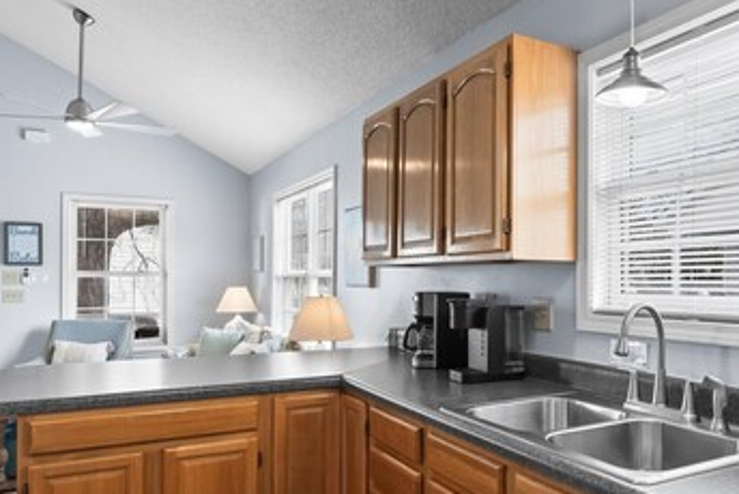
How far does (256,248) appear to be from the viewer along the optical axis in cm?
713

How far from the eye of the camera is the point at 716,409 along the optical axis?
1.55 meters

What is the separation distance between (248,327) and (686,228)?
187 inches

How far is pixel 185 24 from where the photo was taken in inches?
173

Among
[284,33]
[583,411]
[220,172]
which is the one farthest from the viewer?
[220,172]

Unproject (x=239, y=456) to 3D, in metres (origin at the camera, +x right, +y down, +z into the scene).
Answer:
(-0.47, 0.79, 2.51)

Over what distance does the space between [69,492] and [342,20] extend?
97.4 inches

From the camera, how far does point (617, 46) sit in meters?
2.15

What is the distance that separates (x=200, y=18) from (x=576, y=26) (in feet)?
8.49

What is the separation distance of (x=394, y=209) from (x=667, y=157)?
1412 millimetres

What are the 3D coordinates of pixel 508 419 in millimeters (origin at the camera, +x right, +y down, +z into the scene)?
(454, 563, 2023)

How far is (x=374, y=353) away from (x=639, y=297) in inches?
67.4

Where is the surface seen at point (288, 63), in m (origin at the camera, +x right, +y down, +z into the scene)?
(-0.47, -1.15, 4.26)

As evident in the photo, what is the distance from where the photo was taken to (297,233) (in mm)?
6025

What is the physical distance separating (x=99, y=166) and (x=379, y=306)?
4149 mm

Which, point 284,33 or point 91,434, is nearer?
point 91,434

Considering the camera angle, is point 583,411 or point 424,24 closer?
point 583,411

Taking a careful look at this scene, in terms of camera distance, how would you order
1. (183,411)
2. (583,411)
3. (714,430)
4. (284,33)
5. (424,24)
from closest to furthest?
(714,430), (583,411), (183,411), (424,24), (284,33)

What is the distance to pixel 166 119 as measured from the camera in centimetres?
691

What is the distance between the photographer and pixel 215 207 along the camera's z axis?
7398 mm

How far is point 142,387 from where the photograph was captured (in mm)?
2458

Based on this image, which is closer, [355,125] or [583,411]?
[583,411]

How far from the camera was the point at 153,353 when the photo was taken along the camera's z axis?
6.83 m
